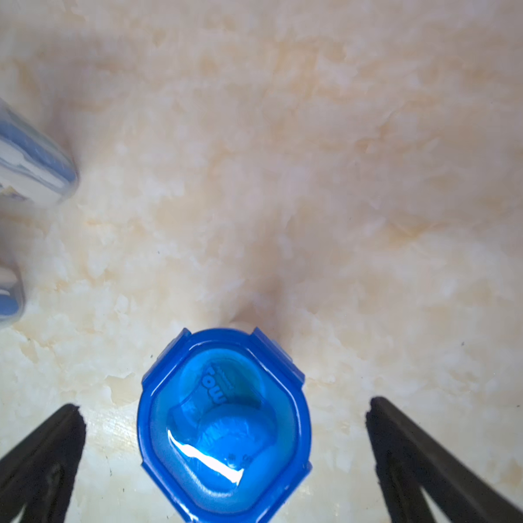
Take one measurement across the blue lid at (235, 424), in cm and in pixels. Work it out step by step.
True size ≈ 8.6 cm
Edge pixels: (137, 426), (310, 424)
Apparent size = √((310 - 137)² + (426 - 424)²) = 173 px
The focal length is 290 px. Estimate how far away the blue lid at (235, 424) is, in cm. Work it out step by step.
Distance from the camera = focal length × true size / apparent size = 290 × 8.6 / 173 = 14.4 cm
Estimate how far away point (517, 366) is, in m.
0.259
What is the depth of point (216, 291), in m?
0.299
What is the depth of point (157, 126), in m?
0.330
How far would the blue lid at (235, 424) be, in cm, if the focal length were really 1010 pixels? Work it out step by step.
Distance from the camera = focal length × true size / apparent size = 1010 × 8.6 / 173 = 50.2 cm
